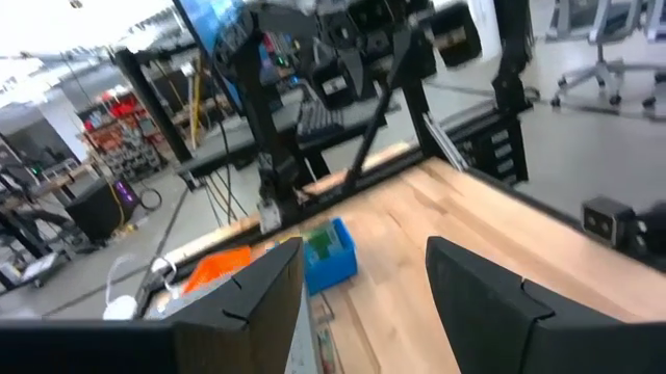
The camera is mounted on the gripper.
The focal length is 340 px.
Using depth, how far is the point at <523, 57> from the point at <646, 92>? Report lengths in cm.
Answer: around 220.3 cm
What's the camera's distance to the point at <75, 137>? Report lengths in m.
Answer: around 4.756 m
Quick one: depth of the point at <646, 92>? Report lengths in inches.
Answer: around 88.4 in
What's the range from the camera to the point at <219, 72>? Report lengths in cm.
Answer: around 63.1 cm
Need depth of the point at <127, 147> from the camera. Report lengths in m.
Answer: around 5.358 m
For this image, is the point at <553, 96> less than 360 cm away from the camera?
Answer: yes
